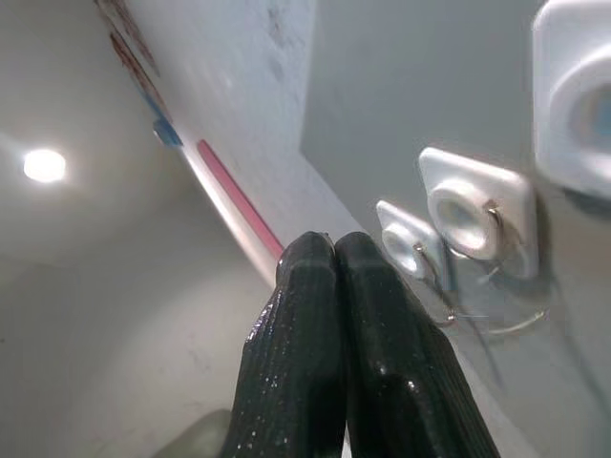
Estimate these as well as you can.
Point (516, 171) nearer to the lens than point (330, 94)? Answer yes or no.
Answer: Yes
Depth estimate for point (231, 28), please. (in centimeters)
Answer: 25.5 centimetres
Can you see whether point (463, 306) or point (394, 300) is farther from the camera?
Answer: Point (463, 306)
Given 14 centimetres, is point (582, 160) nearer the camera than that? Answer yes or no.
Answer: Yes
From point (231, 28), how far is point (394, 300), in centimeters?
Answer: 24.5 centimetres
What's the camera depth reading for point (512, 188), in centimeters?
Answer: 10.2 centimetres
How far is point (330, 94) away from point (516, 171), in centimeters?
Answer: 10.5 centimetres
